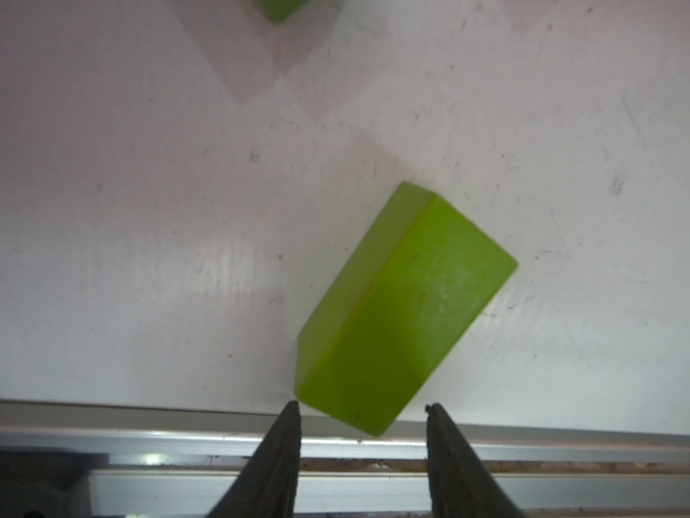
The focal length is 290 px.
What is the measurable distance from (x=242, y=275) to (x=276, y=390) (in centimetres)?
4.5

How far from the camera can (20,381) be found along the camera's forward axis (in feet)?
0.332

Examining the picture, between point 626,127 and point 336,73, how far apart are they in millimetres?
96

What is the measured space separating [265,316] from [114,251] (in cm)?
4.8

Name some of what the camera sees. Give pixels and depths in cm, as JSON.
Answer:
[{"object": "loose green block", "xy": [396, 314], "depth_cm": 7.6}]

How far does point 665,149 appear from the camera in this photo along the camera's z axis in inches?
3.67

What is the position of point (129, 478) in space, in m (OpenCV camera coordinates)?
(-0.082, 0.079, 0.116)

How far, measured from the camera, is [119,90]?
0.078 meters

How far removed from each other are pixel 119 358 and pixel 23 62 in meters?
0.081

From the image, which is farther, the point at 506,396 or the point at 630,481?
the point at 630,481

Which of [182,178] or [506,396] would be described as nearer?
[182,178]

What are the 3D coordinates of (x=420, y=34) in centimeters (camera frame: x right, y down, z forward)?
(2.1, -5.8, 7.8)

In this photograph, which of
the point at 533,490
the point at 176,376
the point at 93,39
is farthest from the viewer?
the point at 533,490

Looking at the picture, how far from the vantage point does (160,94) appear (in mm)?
79

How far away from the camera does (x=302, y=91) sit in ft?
0.264

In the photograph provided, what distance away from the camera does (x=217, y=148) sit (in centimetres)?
8.4

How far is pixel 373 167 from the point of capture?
0.088 m

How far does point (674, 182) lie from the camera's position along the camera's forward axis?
0.097m
